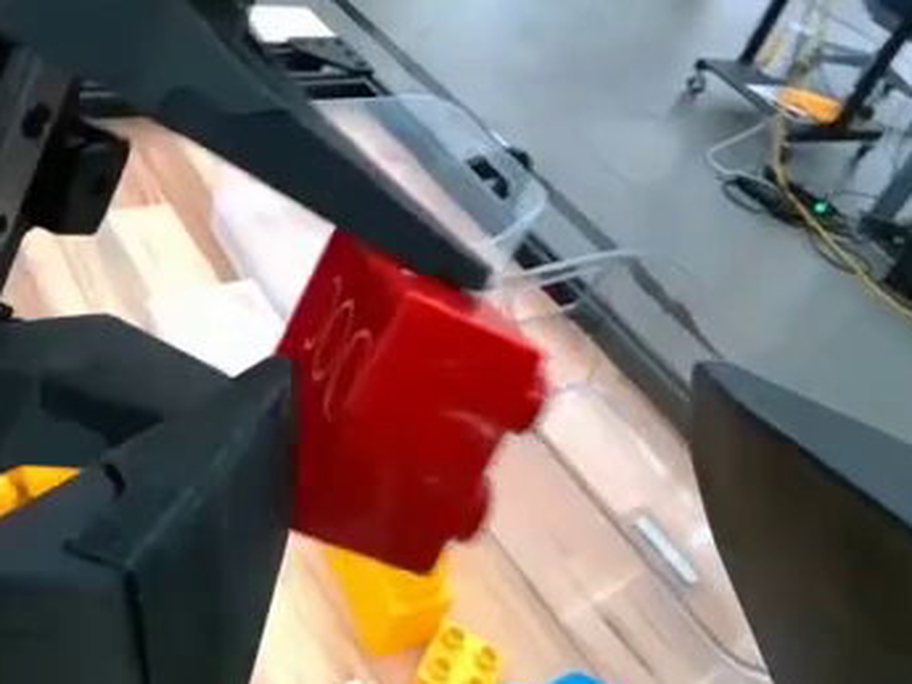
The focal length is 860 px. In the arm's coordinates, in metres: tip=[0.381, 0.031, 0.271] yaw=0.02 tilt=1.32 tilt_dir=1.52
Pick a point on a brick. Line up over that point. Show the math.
Brick: pixel (405, 405)
Where the gripper would land: (501, 394)
Error right in the picture ≈ -0.012 m
Error up in the picture ≈ -0.005 m
Picture right, in the arm's axes = (cos(yaw), sin(yaw)) = (cos(0.02), sin(0.02)) = (1.000, 0.020)
Picture up, in the arm's axes = (-sin(yaw), cos(yaw)) = (-0.020, 1.000)
Move = error right · picture right + error up · picture up = -0.012 · (1.000, 0.020) + (-0.005) · (-0.020, 1.000) = (-0.012, -0.005) m
Target = tip + move = (0.381, 0.031) + (-0.012, -0.005) = (0.369, 0.026) m
Length of the move = √((-0.012)² + (-0.005)²) = 0.013 m
Lined up before moving (within 0.02 m)? 0.013 < 0.02, so yes
